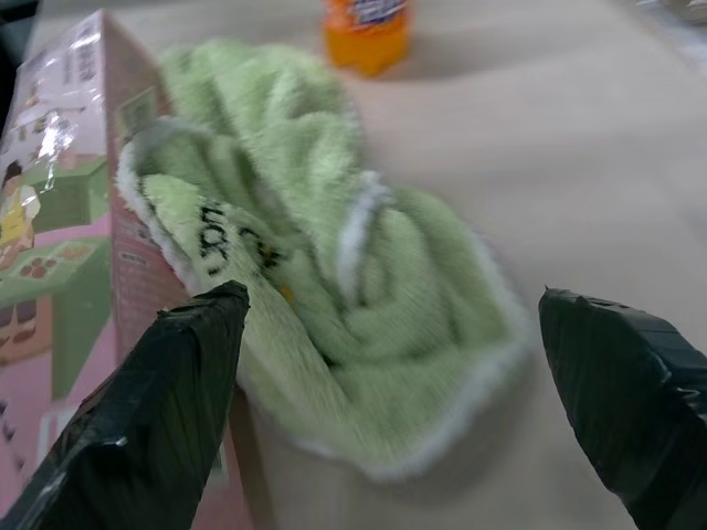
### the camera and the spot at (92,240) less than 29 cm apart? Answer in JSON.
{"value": true}

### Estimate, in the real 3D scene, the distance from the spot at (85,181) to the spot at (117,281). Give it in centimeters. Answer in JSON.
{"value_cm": 4.5}

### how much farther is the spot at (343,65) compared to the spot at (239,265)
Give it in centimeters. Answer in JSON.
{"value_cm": 12.7}

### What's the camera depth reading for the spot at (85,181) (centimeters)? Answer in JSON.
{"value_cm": 14.9}

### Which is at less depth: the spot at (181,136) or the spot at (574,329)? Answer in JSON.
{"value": "spot at (574,329)"}

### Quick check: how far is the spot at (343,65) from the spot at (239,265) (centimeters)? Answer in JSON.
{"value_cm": 18.2}

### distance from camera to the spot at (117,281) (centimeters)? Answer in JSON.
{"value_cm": 12.9}

